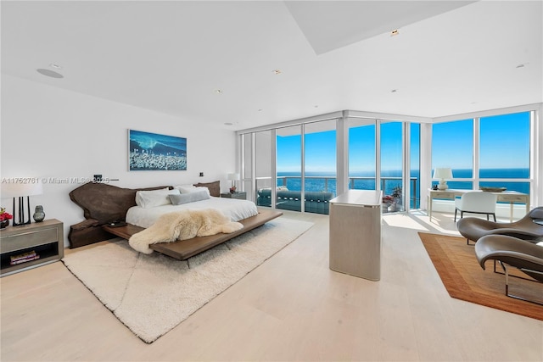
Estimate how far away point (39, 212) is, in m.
2.820
